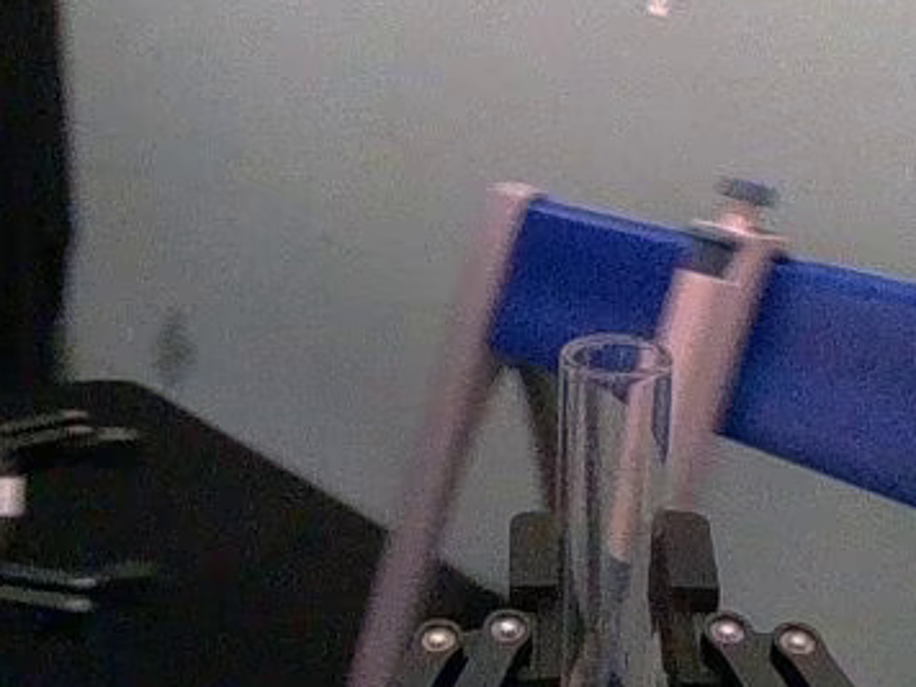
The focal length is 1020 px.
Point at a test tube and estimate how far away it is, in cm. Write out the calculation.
Pixel: (623, 665)
Edge pixels: (564, 540), (652, 540)
Size in the image = 652 − 564 = 88 px
Real size ≈ 1.2 cm
Depth = focal length × real size / size in the image = 1020 × 1.2 / 88 = 13.9 cm
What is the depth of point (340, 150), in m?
0.704
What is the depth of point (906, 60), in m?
0.435
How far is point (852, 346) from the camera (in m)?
0.338
